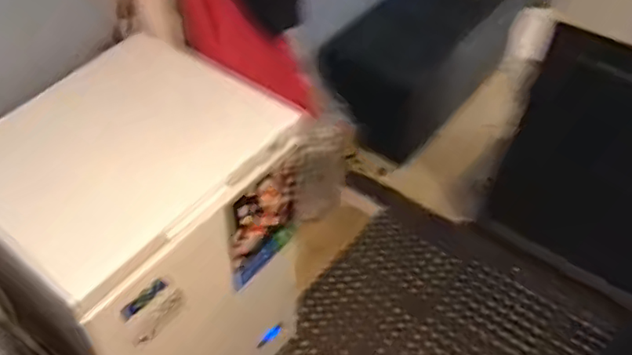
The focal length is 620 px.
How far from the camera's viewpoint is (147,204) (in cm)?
139.6

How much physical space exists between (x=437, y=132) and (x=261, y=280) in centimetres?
105.7

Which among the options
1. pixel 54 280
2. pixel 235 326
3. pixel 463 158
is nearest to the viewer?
pixel 54 280

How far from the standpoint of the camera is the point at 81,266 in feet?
4.329

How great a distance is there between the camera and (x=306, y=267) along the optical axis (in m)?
1.859

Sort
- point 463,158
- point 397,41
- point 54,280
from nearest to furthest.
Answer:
point 54,280 → point 397,41 → point 463,158

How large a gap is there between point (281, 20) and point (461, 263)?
0.882m

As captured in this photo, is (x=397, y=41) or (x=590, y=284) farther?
(x=397, y=41)

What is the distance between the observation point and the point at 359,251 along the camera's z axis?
1911mm

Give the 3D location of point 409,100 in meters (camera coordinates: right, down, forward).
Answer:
(0.306, -0.256, 2.176)

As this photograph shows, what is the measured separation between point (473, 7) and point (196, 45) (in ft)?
3.294

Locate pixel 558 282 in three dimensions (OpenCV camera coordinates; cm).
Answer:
(63.8, 28.4, 175.9)

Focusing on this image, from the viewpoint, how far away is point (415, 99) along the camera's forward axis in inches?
86.30

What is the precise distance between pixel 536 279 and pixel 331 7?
98.3 centimetres

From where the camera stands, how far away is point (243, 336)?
60.57 inches

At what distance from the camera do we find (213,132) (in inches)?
57.27

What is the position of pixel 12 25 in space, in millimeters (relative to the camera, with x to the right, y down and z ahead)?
(-544, -274, 1062)

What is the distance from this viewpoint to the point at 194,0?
1327mm

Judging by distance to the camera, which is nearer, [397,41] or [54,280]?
[54,280]

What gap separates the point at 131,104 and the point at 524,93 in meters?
0.987

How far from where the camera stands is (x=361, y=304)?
1.823 metres

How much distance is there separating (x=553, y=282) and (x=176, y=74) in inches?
45.07
